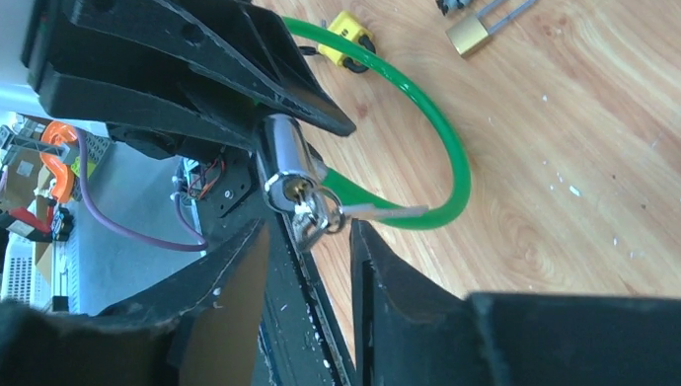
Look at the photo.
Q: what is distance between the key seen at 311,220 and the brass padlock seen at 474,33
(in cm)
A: 26.3 cm
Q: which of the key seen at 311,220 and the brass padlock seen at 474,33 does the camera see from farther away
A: the brass padlock
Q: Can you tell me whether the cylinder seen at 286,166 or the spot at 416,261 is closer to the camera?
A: the cylinder seen at 286,166
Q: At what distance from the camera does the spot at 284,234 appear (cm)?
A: 44.0 cm
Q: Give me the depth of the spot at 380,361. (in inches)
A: 2.7 in
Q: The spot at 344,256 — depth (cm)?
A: 38.1 cm
